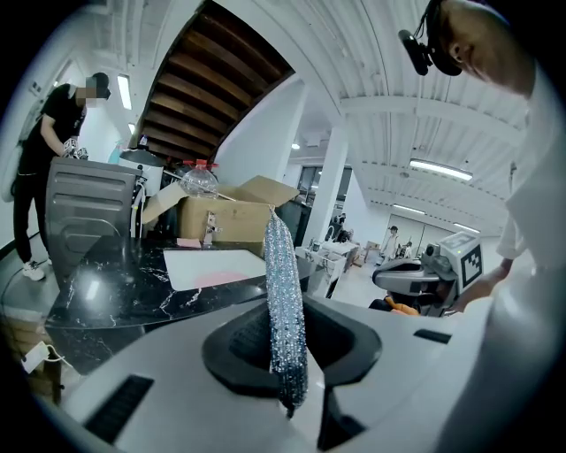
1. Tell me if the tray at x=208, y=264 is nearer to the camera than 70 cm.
yes
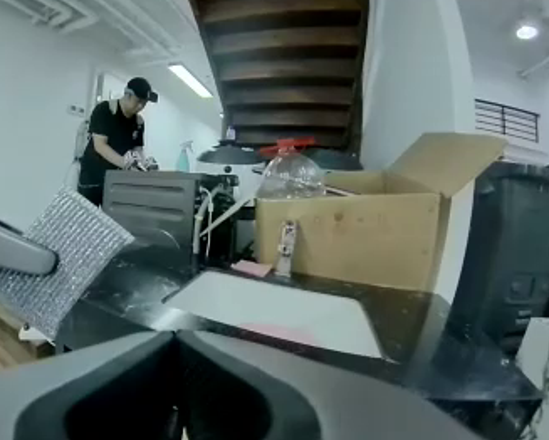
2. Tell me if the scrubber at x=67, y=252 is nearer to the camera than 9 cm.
no
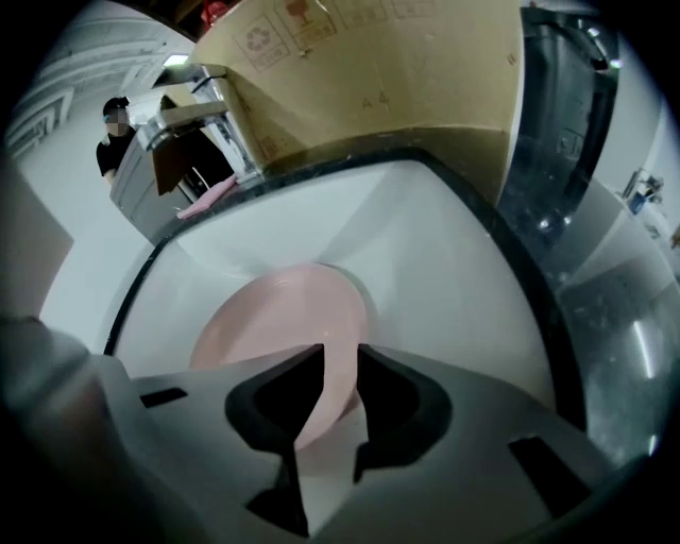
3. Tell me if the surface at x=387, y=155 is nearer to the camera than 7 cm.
no
